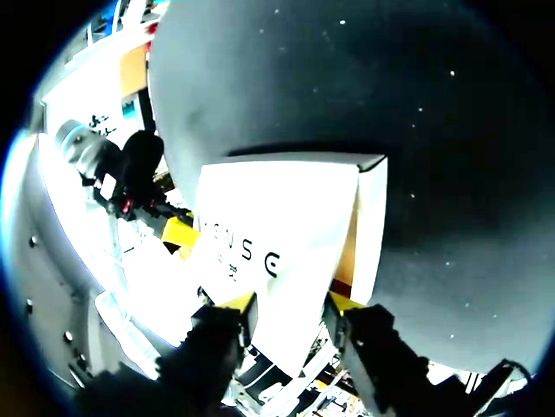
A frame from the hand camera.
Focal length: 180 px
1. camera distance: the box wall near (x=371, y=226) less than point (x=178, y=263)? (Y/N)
Y.
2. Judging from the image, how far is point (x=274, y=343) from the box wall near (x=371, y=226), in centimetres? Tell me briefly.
approx 11.4 cm
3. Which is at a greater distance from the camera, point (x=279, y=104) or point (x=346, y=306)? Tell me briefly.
Looks like point (x=279, y=104).
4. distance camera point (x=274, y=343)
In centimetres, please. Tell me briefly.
About 12.2 cm from the camera.
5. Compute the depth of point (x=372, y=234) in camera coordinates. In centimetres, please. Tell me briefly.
Approximately 10.3 cm.
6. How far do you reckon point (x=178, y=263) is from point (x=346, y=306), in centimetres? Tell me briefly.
Just about 382.5 cm.
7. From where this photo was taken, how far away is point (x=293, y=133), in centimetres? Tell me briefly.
Around 13.4 cm.
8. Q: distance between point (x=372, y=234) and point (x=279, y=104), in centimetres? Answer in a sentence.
It comes to 12.0 cm.
